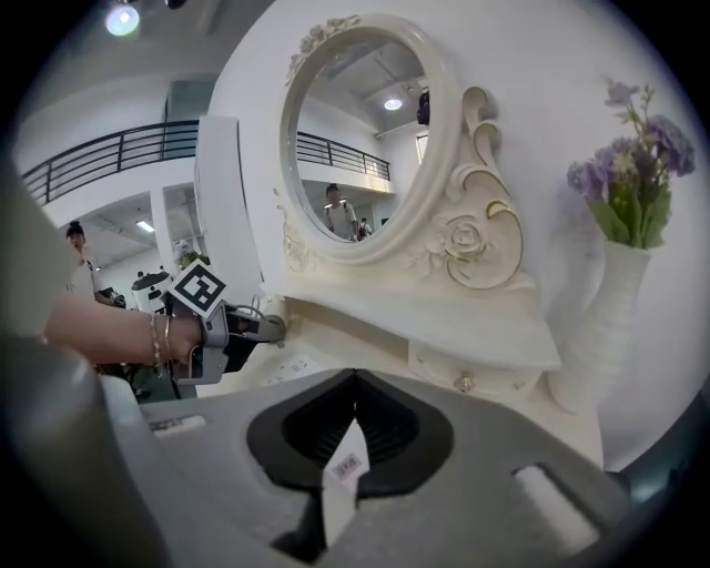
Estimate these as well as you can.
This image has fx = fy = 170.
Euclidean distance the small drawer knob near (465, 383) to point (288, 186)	0.623 m
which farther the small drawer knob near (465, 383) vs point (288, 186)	point (288, 186)
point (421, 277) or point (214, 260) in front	point (421, 277)
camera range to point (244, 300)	0.933 m
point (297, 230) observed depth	0.496 m
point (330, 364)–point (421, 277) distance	0.229 m
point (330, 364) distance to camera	0.282 m
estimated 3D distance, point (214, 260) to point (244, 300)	0.301 m
